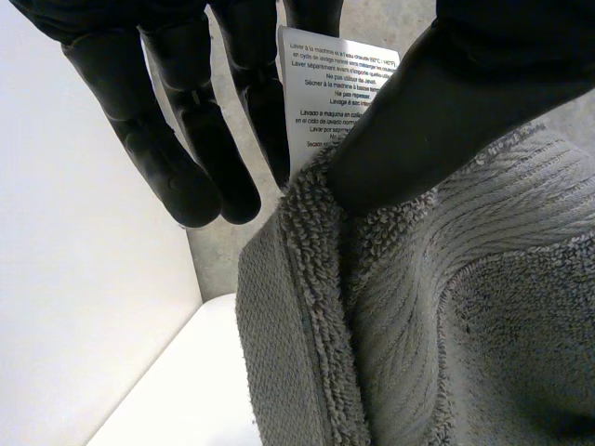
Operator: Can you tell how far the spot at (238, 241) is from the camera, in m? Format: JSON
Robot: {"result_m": 0.701}
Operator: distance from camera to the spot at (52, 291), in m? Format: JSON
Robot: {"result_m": 0.338}
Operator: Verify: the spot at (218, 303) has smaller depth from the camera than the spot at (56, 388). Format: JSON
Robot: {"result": false}
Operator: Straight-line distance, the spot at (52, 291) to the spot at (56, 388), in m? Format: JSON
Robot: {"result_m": 0.087}
